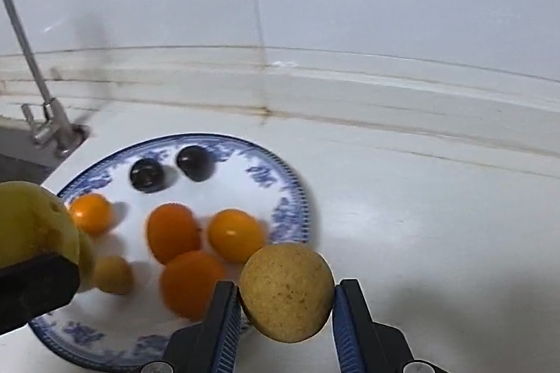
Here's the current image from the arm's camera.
To make space for a caption beside the small speckled fruit at x=285, y=284, away from the metal tap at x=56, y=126, should the image be padded on the right or left edge?
A: left
B: right
B
If this image were displayed normally, would the metal tap show up on the right or left half?
A: right
B: left
B
If you ran a tape measure from the lens to each object, which of the metal tap or the small speckled fruit at x=285, y=284 would give the smaller reading?
A: the metal tap
B: the small speckled fruit
B
If a torch held at the camera lights two identical objects, which ends up lit more strongly, the metal tap or the small speckled fruit at x=285, y=284?
A: the small speckled fruit
B: the metal tap
A
